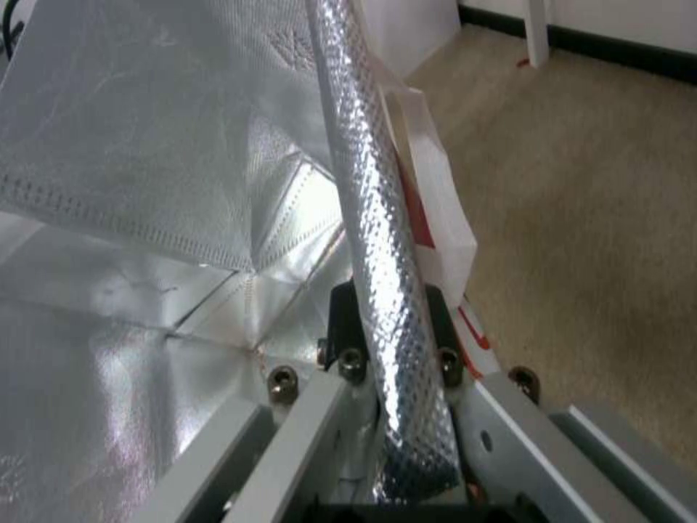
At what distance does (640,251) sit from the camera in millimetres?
636

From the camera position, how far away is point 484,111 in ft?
3.455

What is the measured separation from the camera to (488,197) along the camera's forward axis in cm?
87.5

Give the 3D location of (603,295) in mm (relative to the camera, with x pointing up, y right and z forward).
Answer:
(-40, 455, 625)

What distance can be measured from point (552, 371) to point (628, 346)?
117 mm

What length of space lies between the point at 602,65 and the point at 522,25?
1.016 feet

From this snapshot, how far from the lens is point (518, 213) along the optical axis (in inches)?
31.65

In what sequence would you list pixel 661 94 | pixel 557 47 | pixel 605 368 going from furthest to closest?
1. pixel 557 47
2. pixel 661 94
3. pixel 605 368

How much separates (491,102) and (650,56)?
366 millimetres

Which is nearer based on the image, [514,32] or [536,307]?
[536,307]

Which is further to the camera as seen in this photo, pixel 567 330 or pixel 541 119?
pixel 541 119

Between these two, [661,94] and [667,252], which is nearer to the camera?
[667,252]

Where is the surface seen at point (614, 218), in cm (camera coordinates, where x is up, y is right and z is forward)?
(7.0, 52.6, 69.1)

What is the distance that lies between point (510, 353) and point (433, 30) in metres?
1.078

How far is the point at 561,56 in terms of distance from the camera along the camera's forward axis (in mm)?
1013

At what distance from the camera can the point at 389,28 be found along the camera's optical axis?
129.2cm

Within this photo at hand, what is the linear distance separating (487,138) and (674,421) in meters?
0.659

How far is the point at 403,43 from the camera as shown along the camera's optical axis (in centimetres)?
133.3

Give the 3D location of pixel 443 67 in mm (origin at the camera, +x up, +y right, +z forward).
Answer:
(549, 347, 1295)

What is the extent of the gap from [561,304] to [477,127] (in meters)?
0.523

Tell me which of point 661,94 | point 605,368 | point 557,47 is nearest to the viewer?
point 605,368

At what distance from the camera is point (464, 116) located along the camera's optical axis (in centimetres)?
108.6

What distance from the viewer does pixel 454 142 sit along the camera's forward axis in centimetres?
104.5
